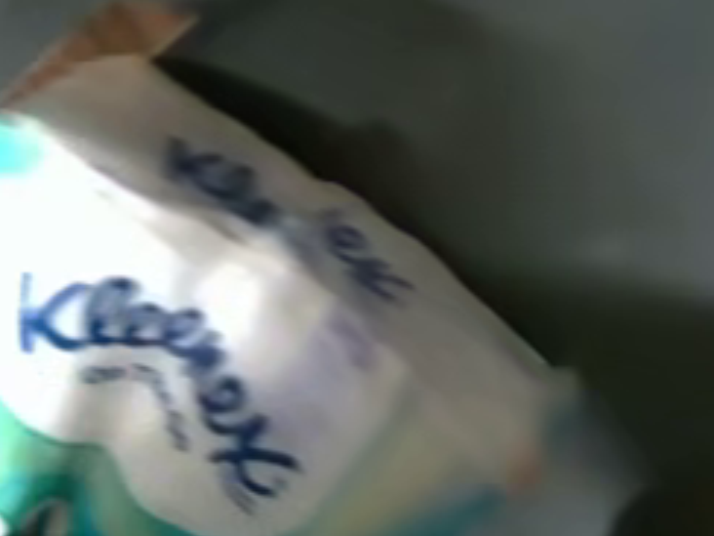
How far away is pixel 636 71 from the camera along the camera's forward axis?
0.291 ft

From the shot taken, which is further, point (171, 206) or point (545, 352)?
point (545, 352)

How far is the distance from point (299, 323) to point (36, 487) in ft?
0.093

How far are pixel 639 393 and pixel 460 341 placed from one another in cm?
2.4

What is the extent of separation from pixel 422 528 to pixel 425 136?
4.0cm

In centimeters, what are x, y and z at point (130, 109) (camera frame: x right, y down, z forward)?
(-2.0, -1.4, 8.3)

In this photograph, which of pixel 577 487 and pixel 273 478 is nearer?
pixel 273 478

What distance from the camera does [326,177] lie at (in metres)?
0.101

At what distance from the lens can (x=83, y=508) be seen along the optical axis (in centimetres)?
8.0

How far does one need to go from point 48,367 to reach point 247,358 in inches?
0.69

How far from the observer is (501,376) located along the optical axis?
0.080 m

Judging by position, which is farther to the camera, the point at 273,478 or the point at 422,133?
the point at 422,133

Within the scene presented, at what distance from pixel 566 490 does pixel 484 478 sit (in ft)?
0.086

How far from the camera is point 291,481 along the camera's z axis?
75mm

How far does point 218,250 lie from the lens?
0.075 m

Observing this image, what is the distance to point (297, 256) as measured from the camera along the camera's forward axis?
0.076 m

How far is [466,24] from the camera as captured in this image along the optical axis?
0.093 m

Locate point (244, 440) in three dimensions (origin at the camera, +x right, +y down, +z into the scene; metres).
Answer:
(-0.009, 0.014, 0.075)

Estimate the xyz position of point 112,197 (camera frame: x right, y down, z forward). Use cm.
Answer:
(-1.9, -0.6, 7.5)

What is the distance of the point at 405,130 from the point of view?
0.319ft
